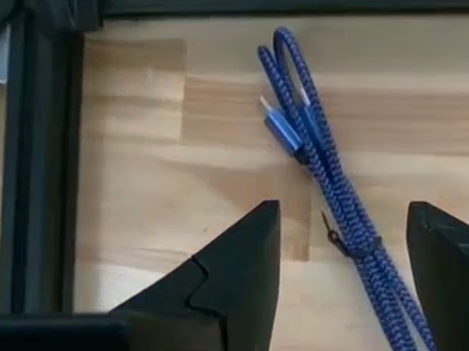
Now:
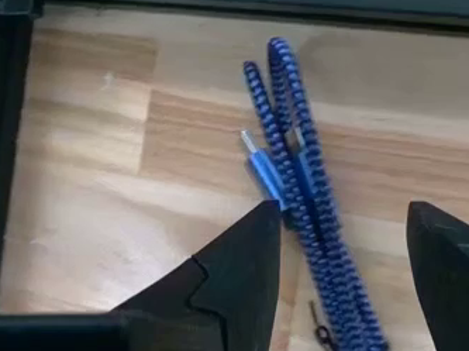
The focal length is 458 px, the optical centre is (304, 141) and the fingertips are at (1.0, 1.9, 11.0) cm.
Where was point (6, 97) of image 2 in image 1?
[70, 96]
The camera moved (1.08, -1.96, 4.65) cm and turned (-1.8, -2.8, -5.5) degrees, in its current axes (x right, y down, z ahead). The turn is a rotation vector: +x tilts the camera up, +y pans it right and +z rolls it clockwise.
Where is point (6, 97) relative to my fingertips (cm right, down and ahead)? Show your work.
Same point in image 1: (70, 96)
Lens distortion: small
Corrected for the turn = (70, 96) rotated by (1.8, 2.8, 5.5) degrees = (103, 62)
Shift in x = 103 - 6 = 97 px
Pixels from centre = 103 - 304 = -201 px
Depth = (focal length × move right - pixels from centre × move ahead) / shift = (458 × 1.08 - (-201) × 4.65) / 97 = (494.64 - (-934.65)) / 97 = 1429.29 / 97 = 14.7 cm
Right of the camera = (x - centre x) × depth / focal length = (6 - 304) × 14.7 / 458 = -9.6 cm
Down from the camera = (y - centre y) × depth / focal length = (97 - 141) × 14.7 / 458 = -1.4 cm
Offset = (right, down, depth) - fingertips = (-9.6, -1.4, 14.7) - (1.0, 1.9, 11.0) = (-10.6, -3.3, 3.7) cm
Between the fingers? no
